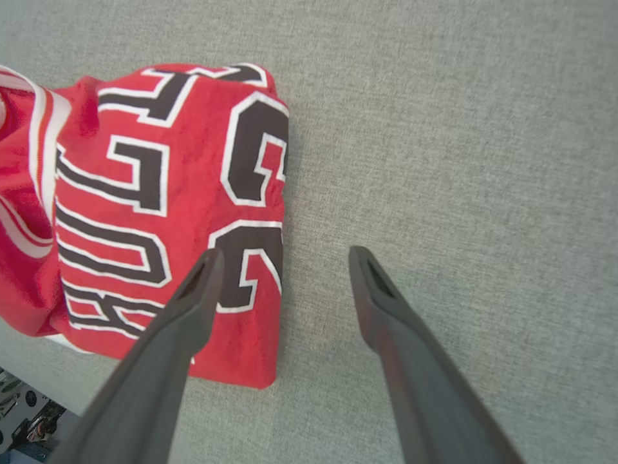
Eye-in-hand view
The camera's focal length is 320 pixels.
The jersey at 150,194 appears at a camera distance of 132 mm.
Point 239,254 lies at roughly 142 mm from the camera.
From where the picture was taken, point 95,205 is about 135 mm away.
